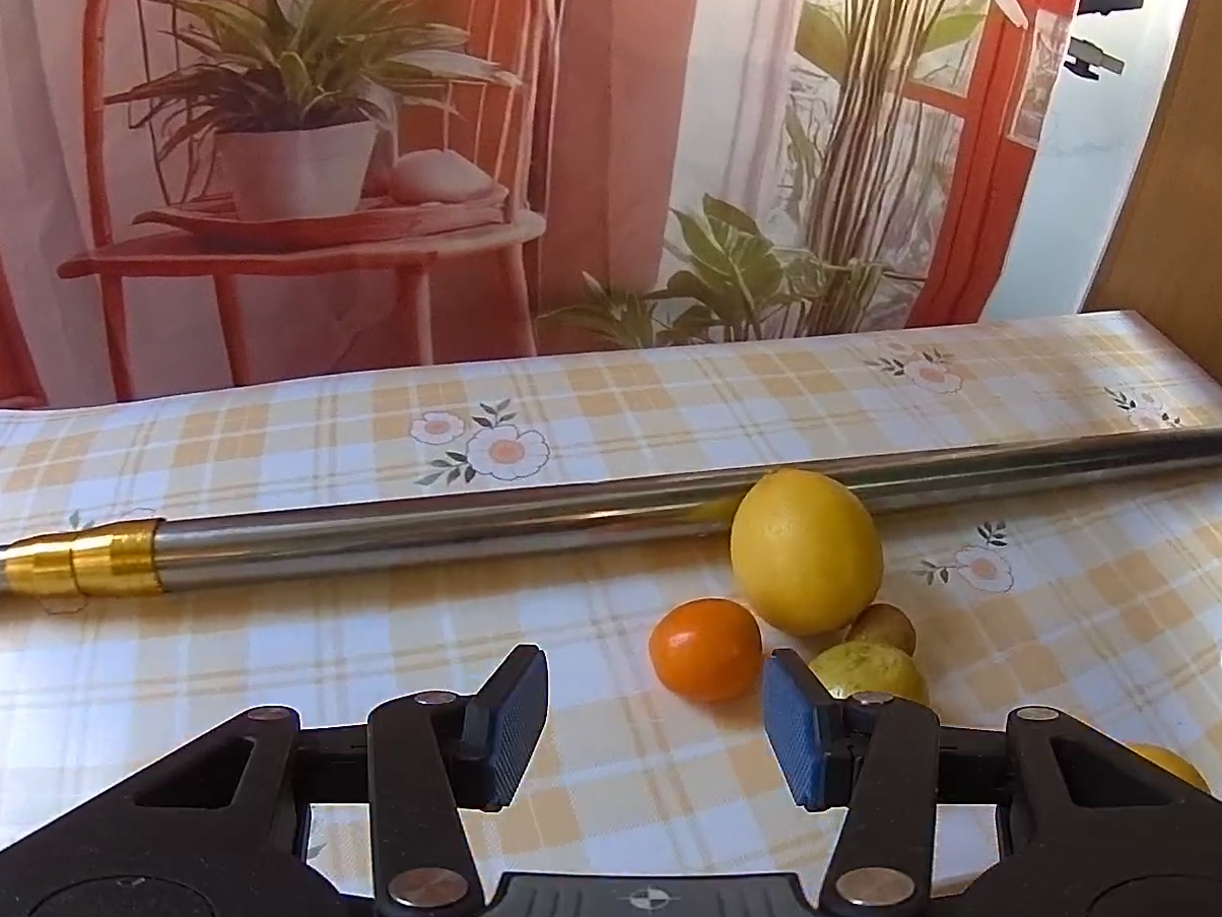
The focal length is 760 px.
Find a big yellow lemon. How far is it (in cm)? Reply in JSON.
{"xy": [805, 549], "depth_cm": 26.3}
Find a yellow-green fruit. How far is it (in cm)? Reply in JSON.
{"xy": [869, 672], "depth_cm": 23.2}
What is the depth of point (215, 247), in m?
0.58
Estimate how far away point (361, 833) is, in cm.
20.9
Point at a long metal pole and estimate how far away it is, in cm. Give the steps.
Position in the image: (463, 530)
Opposite edges: (610, 479), (616, 543)
Apparent size = √((616 - 610)² + (543 - 479)²) = 64 px
Physical size ≈ 2.5 cm
Depth = focal length × physical size / apparent size = 760 × 2.5 / 64 = 29.7 cm
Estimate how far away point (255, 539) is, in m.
0.26
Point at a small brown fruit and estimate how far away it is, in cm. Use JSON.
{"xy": [883, 625], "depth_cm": 26.9}
